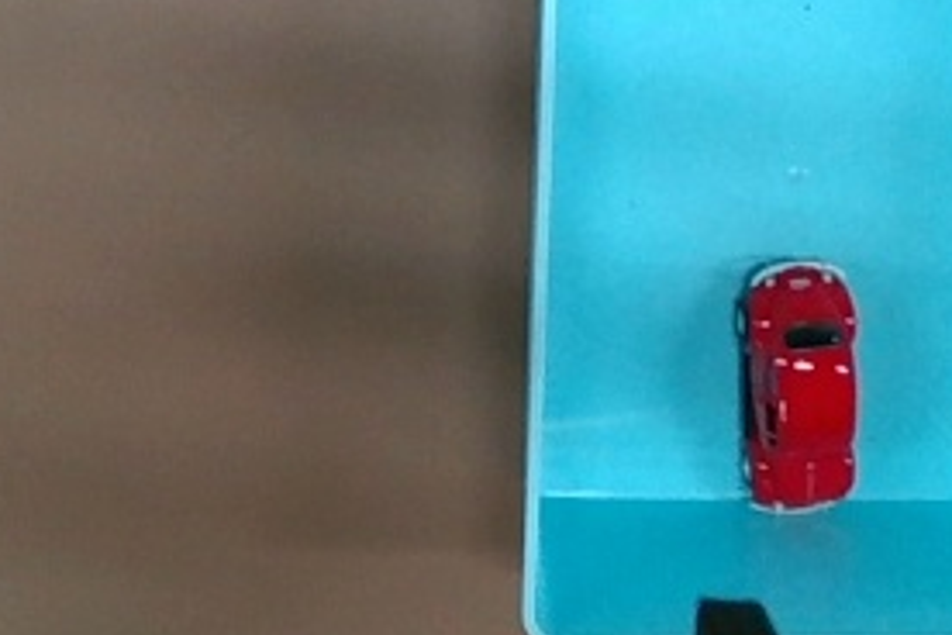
**Question:** To slide the toy at (795, 305) away from the centre of the photo, which side of it should you push on, left or right?
A) right
B) left
**Answer:** B)

**Question:** If this photo were flipped top-to-bottom, on which side would the toy at (795, 305) appear, left or right?
A) left
B) right
**Answer:** B)

